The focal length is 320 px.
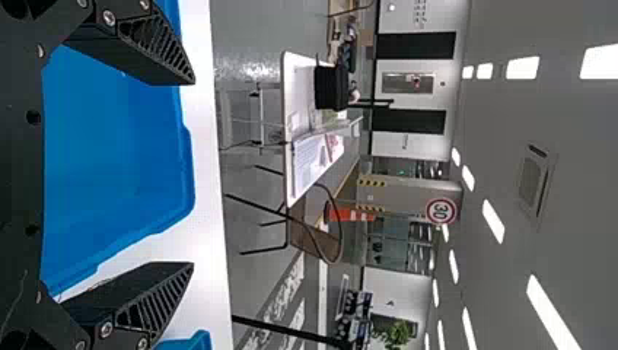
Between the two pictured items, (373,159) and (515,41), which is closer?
(515,41)

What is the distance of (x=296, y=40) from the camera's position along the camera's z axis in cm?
329.1

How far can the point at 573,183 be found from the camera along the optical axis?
9.996ft

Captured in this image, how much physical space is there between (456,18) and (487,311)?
7379 mm

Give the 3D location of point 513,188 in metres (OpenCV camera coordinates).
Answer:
(2.979, 0.219, 4.563)

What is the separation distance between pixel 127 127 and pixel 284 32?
9.340 ft

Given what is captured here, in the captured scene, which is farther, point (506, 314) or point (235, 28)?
point (506, 314)

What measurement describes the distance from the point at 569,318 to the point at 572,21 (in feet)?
10.153

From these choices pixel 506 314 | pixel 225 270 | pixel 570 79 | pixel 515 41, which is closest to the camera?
pixel 225 270

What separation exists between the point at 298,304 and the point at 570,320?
2865 millimetres

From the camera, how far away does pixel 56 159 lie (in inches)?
13.36

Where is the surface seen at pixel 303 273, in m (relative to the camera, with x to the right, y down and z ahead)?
(-0.075, 1.368, 4.329)

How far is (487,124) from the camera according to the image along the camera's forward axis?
244.86 inches

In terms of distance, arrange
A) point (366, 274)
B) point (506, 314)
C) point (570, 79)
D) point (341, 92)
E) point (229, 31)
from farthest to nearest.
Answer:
point (366, 274)
point (506, 314)
point (570, 79)
point (229, 31)
point (341, 92)

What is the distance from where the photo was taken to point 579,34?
323.0 centimetres

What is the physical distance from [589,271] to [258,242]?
2.861m

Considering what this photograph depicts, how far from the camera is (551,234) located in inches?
132.29

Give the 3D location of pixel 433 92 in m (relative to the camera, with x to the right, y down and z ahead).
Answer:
(3.676, -2.409, 9.306)

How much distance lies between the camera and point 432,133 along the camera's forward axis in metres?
9.721

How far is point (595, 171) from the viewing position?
2.749 meters

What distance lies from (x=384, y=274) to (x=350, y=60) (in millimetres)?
7203

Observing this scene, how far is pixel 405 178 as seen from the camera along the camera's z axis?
8.577m
